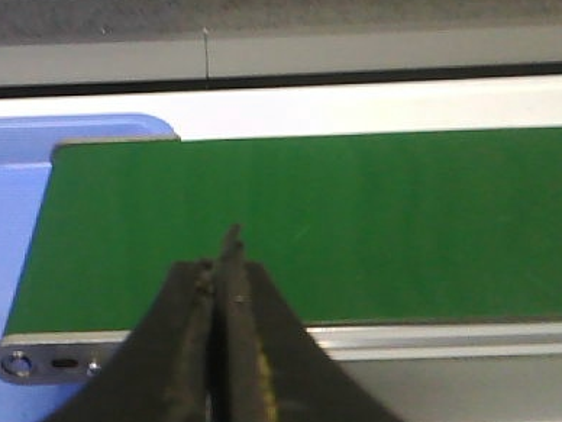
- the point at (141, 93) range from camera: 617 mm
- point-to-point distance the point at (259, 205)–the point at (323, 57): 266 mm
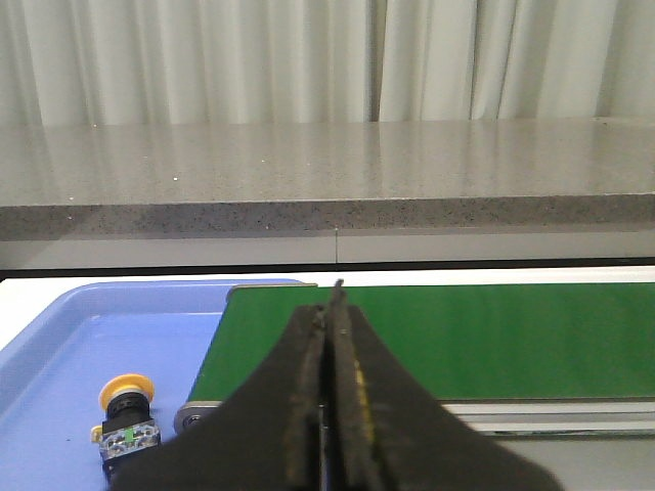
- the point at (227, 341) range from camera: 369 mm
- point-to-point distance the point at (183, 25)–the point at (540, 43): 797 mm
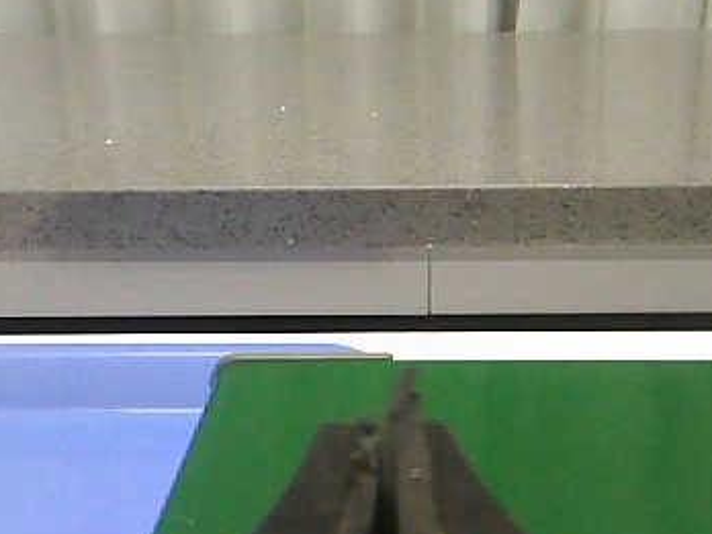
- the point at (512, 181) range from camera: 600 mm
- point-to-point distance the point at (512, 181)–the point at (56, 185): 278 mm
